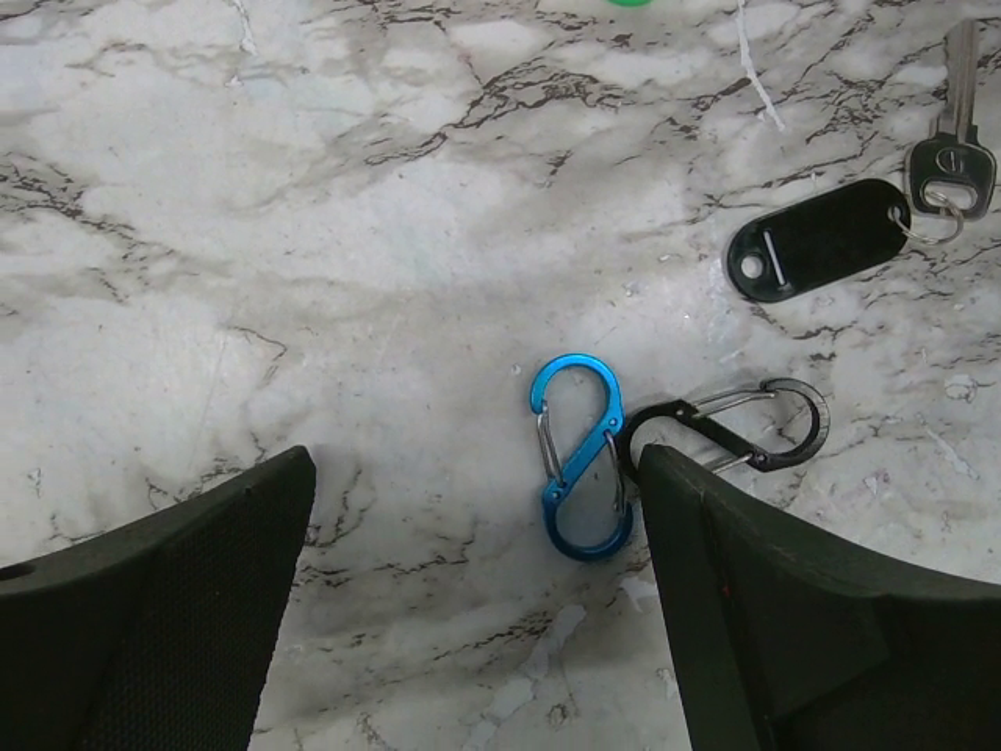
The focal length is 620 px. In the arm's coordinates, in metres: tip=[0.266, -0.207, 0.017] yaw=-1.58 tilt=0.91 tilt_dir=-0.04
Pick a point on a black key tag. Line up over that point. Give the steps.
Black key tag: pixel (839, 233)
Where the gripper would land: (476, 458)
Error right in the picture ≈ 0.092 m
Error up in the picture ≈ 0.057 m
Picture right, in the arm's axes = (cos(yaw), sin(yaw)) = (cos(-1.58), sin(-1.58)) = (-0.009, -1.000)
Picture up, in the arm's axes = (-sin(yaw), cos(yaw)) = (1.000, -0.009)
Move = error right × picture right + error up × picture up = 0.092 × (-0.009, -1.000) + 0.057 × (1.000, -0.009) = (0.056, -0.093) m
New position = tip + move = (0.266, -0.207) + (0.056, -0.093) = (0.322, -0.300) m
Length of the move = √(0.056² + (-0.093)²) = 0.109 m
Lined up before the move (within 0.02 m)? 0.109 ≥ 0.02, so no
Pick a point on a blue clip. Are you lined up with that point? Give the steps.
Blue clip: pixel (602, 434)
Where the gripper would land: (476, 458)
Error right in the picture ≈ 0.032 m
Error up in the picture ≈ 0.006 m
Picture right, in the arm's axes = (cos(yaw), sin(yaw)) = (cos(-1.58), sin(-1.58)) = (-0.009, -1.000)
Picture up, in the arm's axes = (-sin(yaw), cos(yaw)) = (1.000, -0.009)
Move = error right × picture right + error up × picture up = 0.032 × (-0.009, -1.000) + 0.006 × (1.000, -0.009) = (0.006, -0.032) m
New position = tip + move = (0.266, -0.207) + (0.006, -0.032) = (0.272, -0.239) m
Length of the move = √(0.006² + (-0.032)²) = 0.033 m
Lined up (within 0.02 m)? 0.033 ≥ 0.02, so no
